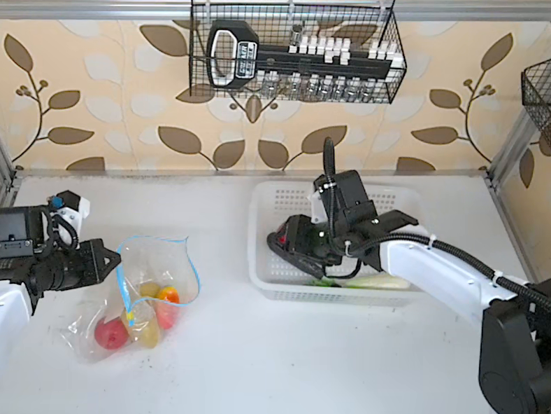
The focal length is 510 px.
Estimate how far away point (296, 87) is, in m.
0.89
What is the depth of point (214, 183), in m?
1.21
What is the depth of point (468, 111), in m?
1.13
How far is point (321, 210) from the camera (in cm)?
76.3
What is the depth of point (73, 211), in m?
0.78
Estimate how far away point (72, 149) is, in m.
1.21
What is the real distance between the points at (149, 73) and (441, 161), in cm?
71.7
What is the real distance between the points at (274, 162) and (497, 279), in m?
0.75
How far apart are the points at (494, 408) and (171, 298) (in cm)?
55.3
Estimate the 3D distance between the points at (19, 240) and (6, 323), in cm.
14.3
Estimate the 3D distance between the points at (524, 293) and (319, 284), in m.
0.44
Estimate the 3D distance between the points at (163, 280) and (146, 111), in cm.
38.5
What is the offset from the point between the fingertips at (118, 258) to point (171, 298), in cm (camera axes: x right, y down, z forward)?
8.1, 7.7, 8.3
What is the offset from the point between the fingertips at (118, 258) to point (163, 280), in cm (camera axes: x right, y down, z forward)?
6.0, 5.0, 13.3
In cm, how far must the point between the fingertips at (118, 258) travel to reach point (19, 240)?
21.4
